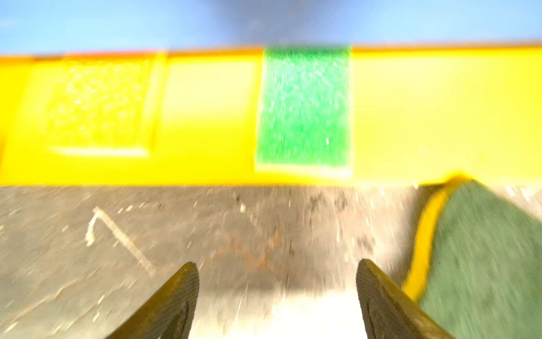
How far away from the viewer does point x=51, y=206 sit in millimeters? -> 170
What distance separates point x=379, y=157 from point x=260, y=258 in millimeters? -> 112
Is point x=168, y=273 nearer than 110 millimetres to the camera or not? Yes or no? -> no
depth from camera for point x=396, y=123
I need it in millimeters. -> 152
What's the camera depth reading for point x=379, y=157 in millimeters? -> 148
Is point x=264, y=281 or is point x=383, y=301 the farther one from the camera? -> point x=264, y=281
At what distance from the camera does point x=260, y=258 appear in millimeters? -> 150
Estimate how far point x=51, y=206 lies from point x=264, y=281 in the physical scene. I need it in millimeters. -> 179
